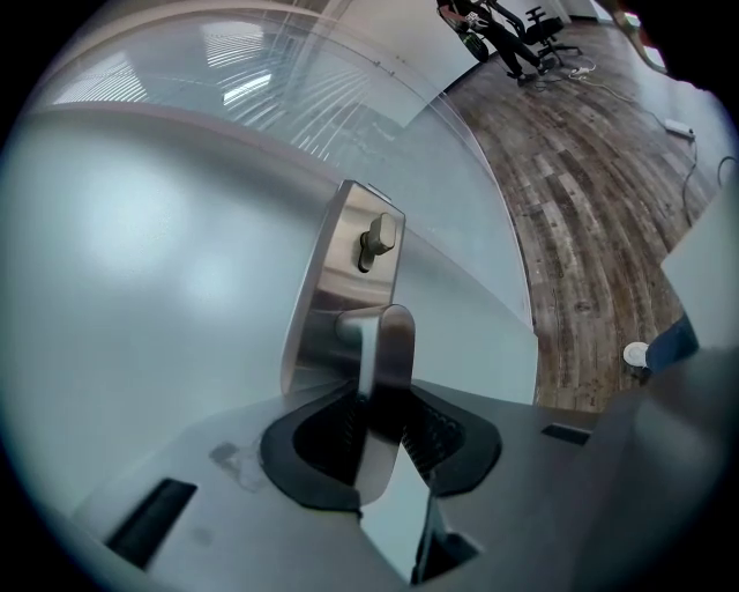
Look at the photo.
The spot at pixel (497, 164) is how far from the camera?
roughly 110.7 centimeters
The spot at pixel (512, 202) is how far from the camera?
roughly 95.6 centimeters
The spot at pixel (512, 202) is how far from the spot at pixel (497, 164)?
roughly 50.7 centimeters
